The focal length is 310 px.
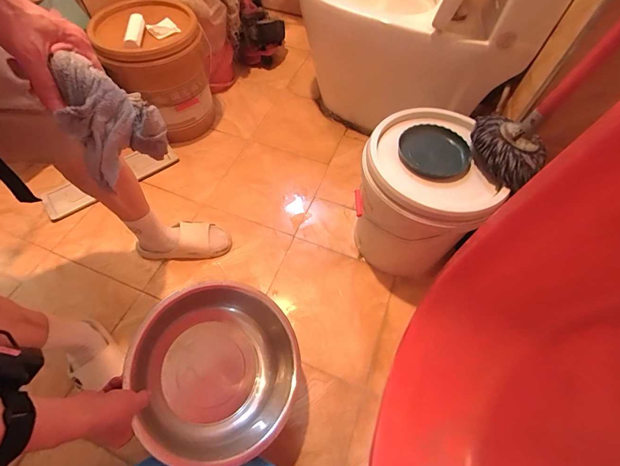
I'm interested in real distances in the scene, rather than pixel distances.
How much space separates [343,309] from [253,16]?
118.7cm

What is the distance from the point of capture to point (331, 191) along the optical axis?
1021 mm

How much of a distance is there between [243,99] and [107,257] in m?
0.78

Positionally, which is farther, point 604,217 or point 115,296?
point 115,296

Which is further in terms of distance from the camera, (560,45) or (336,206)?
(336,206)

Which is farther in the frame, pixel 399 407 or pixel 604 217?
pixel 399 407

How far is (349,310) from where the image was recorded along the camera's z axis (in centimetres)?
82.0

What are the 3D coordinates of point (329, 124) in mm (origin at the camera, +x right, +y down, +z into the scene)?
(72, -413, 1188)

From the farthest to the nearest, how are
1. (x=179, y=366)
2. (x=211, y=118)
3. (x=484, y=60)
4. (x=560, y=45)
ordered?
(x=211, y=118) > (x=484, y=60) > (x=560, y=45) > (x=179, y=366)

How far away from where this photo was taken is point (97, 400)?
38.5cm

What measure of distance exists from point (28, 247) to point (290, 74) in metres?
1.14

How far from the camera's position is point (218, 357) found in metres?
0.60

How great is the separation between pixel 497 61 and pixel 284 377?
0.87m

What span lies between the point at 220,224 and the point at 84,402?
609mm

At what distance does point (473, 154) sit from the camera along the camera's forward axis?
638 millimetres

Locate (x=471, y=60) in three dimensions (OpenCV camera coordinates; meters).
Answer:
(0.412, -0.441, 0.794)

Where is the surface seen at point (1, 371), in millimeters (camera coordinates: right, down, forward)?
(-300, 134, 304)

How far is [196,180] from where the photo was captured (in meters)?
1.05

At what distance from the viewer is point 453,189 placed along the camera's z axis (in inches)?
23.96

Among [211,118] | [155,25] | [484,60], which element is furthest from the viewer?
[211,118]

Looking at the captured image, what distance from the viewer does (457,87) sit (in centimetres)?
87.4

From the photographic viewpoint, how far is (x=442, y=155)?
2.159 feet

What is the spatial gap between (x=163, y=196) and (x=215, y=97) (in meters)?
0.52
